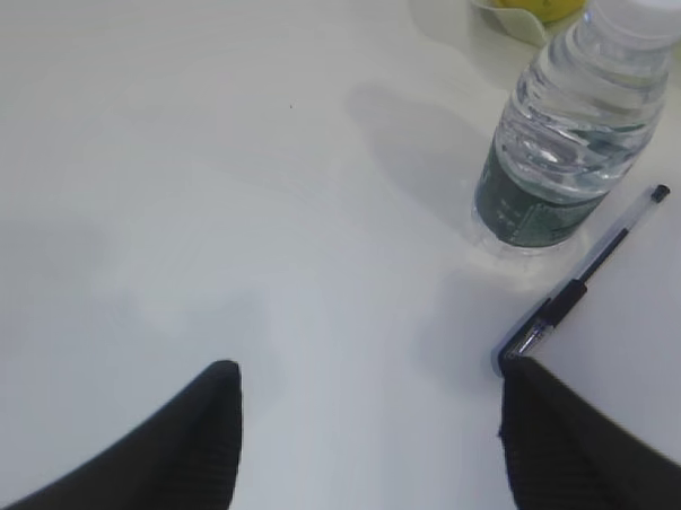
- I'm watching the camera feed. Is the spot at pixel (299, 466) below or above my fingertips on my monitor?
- The spot at pixel (299, 466) appears below the fingertips in the photo.
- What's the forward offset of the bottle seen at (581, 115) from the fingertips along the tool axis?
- The bottle seen at (581, 115): 10.8 centimeters.
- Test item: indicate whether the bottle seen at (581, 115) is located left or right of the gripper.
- I'd say right.
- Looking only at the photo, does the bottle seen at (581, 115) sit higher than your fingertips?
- Yes.
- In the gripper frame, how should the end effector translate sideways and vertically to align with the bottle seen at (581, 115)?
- It's 7.7 centimeters to the right and 4.6 centimeters up in the gripper's frame.
